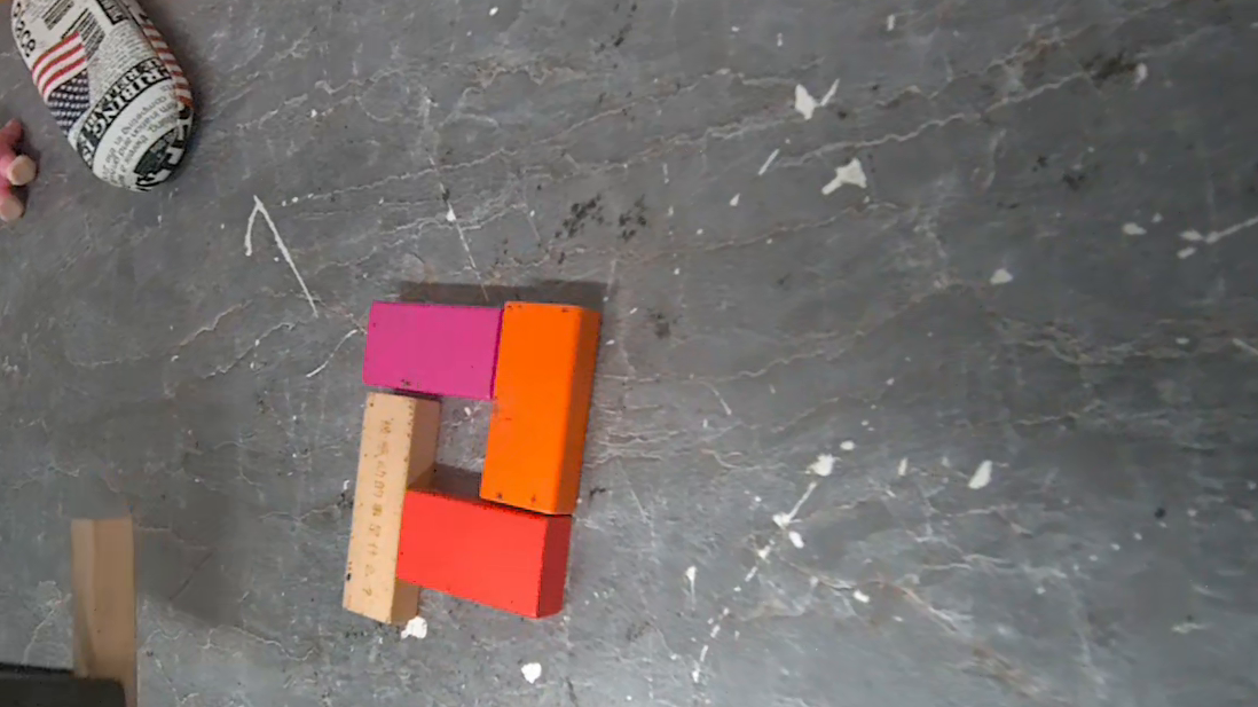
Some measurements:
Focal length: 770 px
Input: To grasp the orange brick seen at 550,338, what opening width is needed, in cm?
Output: 3.0 cm
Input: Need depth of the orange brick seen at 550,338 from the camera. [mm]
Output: 239 mm
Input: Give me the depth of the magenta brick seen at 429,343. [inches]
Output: 10.4 in
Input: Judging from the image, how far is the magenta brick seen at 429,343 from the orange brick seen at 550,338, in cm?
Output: 5.0 cm
